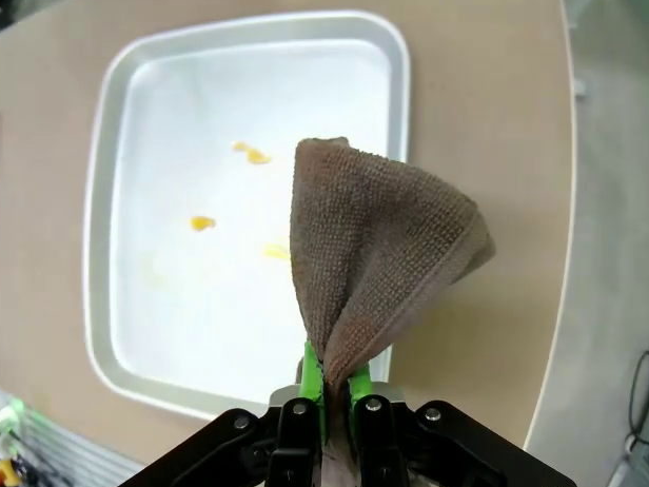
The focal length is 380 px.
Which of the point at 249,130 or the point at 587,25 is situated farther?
the point at 587,25

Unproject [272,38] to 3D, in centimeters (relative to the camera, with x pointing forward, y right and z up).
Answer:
(30.7, -4.6, 18.1)

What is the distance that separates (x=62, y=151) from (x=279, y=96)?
10.85 inches

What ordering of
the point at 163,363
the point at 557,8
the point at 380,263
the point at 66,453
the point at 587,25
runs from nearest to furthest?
1. the point at 380,263
2. the point at 557,8
3. the point at 163,363
4. the point at 66,453
5. the point at 587,25

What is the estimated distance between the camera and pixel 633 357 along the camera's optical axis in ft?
2.757

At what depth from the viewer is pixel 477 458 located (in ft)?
0.261

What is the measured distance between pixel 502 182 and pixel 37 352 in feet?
1.865

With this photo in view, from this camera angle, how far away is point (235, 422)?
0.303ft

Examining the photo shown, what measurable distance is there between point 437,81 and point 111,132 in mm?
312

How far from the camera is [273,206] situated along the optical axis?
31.8cm

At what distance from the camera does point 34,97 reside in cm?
38.5

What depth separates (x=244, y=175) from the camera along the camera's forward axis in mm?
323

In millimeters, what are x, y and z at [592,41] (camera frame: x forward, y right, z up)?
(827, 792, 599)

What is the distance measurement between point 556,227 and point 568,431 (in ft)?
3.264

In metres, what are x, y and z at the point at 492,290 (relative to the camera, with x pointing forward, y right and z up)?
(0.287, 0.134, -0.037)

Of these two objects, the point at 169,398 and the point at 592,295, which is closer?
the point at 169,398

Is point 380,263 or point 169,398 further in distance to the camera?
point 169,398

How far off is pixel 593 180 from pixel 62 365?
1.202 meters

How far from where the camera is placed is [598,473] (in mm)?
857

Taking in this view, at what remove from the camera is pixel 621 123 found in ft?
2.721

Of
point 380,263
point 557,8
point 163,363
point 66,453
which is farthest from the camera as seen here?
point 66,453

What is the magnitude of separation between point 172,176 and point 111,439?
1.064 ft

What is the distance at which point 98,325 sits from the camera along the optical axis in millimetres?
342
